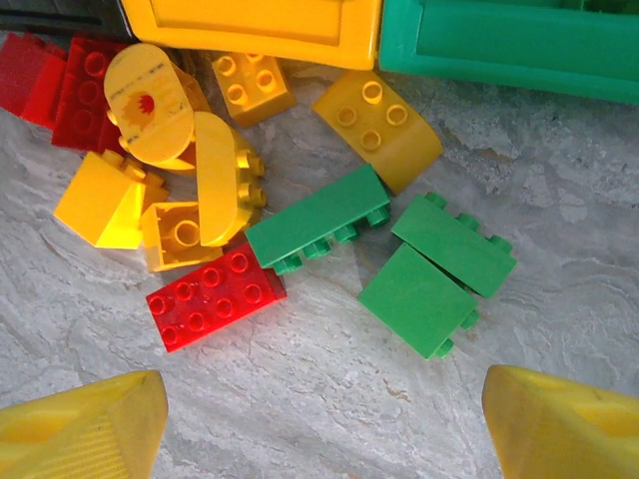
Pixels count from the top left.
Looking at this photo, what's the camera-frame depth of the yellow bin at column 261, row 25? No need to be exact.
Roughly 0.17 m.

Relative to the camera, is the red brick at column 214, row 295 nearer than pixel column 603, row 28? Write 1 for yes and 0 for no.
0

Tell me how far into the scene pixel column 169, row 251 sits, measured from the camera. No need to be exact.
Somewhere near 0.19 m.

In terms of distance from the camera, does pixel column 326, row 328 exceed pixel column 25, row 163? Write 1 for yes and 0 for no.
0

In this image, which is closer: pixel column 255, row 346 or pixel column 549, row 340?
It's pixel column 549, row 340.

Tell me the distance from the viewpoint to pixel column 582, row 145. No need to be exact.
The depth is 0.18 m.

